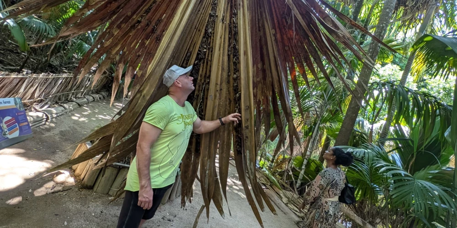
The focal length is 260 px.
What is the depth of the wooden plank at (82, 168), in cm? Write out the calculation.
Edges: (90, 159), (76, 176)
Physical size: about 23.4 cm
Apparent size = sqrt((90 - 76)^2 + (176 - 159)^2) = 22 px
Depth = focal length * physical size / apparent size = 260 * 23.4 / 22 = 276.5 cm
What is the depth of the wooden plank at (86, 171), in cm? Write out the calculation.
Edges: (92, 160), (79, 179)
Physical size: about 23.6 cm
Apparent size = sqrt((92 - 79)^2 + (179 - 160)^2) = 23 px
Depth = focal length * physical size / apparent size = 260 * 23.6 / 23 = 266.8 cm
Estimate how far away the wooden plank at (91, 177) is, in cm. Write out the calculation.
Edges: (94, 164), (82, 187)
Physical size: about 25.3 cm
Apparent size = sqrt((94 - 82)^2 + (187 - 164)^2) = 26 px
Depth = focal length * physical size / apparent size = 260 * 25.3 / 26 = 253.0 cm
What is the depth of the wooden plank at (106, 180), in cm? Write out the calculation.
Edges: (112, 167), (99, 193)
Physical size: about 28.9 cm
Apparent size = sqrt((112 - 99)^2 + (193 - 167)^2) = 29 px
Depth = focal length * physical size / apparent size = 260 * 28.9 / 29 = 259.1 cm
